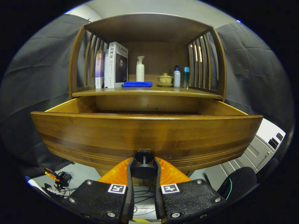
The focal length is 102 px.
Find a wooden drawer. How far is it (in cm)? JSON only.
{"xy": [145, 135], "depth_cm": 13.4}
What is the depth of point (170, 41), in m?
0.461
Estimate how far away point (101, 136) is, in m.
0.138
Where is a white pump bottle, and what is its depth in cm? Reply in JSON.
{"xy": [140, 69], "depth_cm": 47.4}
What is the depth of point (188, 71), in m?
0.470
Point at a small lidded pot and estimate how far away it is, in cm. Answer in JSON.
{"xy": [165, 79], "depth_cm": 47.3}
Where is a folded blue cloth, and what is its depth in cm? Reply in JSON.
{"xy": [137, 84], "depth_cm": 46.8}
